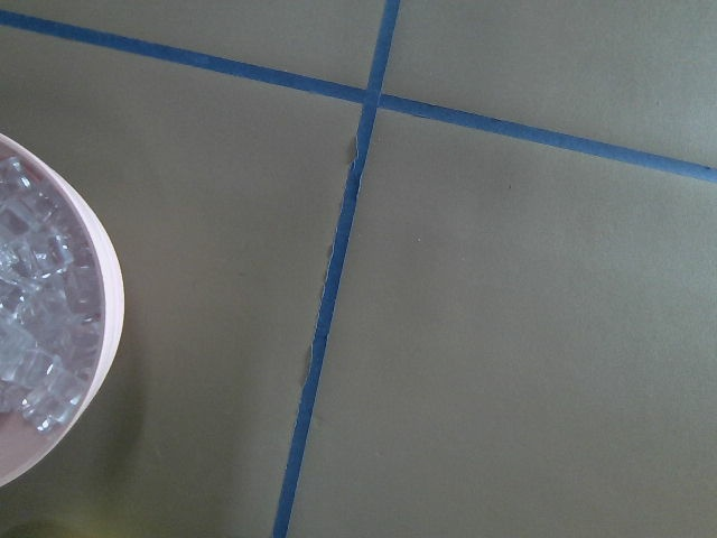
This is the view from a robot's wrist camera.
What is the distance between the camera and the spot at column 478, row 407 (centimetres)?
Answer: Around 37 cm.
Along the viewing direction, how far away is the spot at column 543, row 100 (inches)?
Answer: The spot at column 543, row 100 sits about 14 in away.
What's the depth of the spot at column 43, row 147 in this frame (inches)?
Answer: Roughly 14 in.
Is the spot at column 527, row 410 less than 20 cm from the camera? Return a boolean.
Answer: False
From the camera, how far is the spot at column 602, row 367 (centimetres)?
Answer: Maybe 37 cm.
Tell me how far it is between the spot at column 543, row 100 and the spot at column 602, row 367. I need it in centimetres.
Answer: I'd say 20 cm.
